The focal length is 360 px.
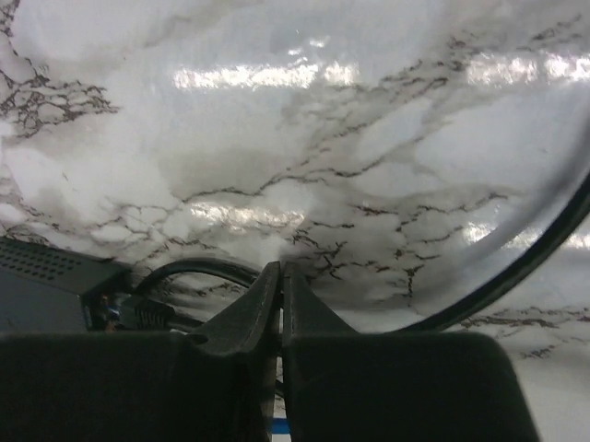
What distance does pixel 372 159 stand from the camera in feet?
0.414

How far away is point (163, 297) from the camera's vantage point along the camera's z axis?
179 millimetres

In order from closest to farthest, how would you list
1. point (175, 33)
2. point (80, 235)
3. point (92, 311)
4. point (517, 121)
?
point (517, 121)
point (175, 33)
point (92, 311)
point (80, 235)

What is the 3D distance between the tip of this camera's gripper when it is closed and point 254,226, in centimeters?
2.1

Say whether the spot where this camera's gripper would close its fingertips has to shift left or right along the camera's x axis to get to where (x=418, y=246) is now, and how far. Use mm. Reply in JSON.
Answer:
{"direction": "right", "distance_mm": 51}

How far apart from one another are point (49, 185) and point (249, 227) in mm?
106

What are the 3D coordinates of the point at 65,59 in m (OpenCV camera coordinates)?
(-0.095, -0.067, 0.147)

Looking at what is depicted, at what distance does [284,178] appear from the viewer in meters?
0.138

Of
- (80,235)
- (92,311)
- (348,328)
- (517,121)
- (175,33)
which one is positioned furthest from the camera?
(80,235)

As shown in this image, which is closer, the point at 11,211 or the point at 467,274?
the point at 467,274

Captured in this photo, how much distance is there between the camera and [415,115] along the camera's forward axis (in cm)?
11.7

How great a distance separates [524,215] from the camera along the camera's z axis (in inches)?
4.66

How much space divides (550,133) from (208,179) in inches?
4.72

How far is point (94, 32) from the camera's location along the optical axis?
0.139 meters

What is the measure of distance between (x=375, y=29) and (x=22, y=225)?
7.78 inches

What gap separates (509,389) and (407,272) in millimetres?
108

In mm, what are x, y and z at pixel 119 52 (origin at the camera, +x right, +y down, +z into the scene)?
(-69, -66, 139)

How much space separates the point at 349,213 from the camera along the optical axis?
13.5cm

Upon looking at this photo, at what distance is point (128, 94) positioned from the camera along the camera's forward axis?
0.144 metres

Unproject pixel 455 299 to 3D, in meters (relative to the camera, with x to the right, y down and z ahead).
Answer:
(0.060, 0.029, 0.136)

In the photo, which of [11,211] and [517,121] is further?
[11,211]

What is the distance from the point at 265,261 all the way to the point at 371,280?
0.044 m

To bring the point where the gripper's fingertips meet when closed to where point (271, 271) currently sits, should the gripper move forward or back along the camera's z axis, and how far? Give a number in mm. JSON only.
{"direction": "back", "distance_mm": 19}

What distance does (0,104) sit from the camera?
0.165 m

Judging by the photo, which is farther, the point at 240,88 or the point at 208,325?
the point at 240,88

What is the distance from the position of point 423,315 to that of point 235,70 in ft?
0.382

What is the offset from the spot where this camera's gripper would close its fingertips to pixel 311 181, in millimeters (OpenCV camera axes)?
(11, -35, -14)
